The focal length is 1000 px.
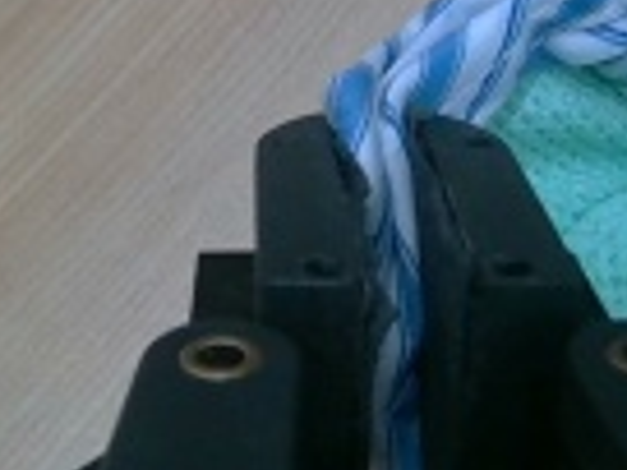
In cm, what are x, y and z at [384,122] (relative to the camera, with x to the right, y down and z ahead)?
(0.7, -1.1, 9.6)

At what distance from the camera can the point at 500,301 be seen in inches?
2.95

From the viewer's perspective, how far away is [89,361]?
185 mm

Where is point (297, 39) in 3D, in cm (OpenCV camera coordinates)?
(-0.4, -4.1, 20.5)

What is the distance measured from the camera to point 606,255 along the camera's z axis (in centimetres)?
11.2

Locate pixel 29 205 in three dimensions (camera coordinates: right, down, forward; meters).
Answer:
(-0.056, -0.006, 0.195)

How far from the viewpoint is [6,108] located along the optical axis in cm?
20.2

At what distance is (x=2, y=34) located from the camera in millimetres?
208

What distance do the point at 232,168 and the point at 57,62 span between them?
45 mm

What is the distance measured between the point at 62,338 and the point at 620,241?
0.366 ft

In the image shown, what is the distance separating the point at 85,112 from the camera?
201mm

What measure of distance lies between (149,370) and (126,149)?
13.3cm

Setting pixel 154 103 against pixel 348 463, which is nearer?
pixel 348 463

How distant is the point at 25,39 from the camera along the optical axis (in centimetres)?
20.7

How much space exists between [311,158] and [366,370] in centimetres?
2.3

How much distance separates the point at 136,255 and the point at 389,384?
0.107 m

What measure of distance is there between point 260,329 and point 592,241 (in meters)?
0.050

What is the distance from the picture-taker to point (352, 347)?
0.077 m

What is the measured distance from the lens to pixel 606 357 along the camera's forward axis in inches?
2.82
